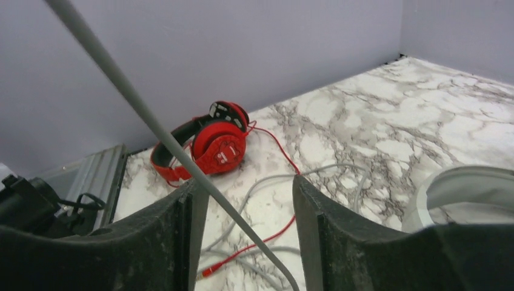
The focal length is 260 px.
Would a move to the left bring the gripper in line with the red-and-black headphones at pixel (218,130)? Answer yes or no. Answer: yes
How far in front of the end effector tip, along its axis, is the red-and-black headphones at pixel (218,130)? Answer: 20.4 centimeters forward.
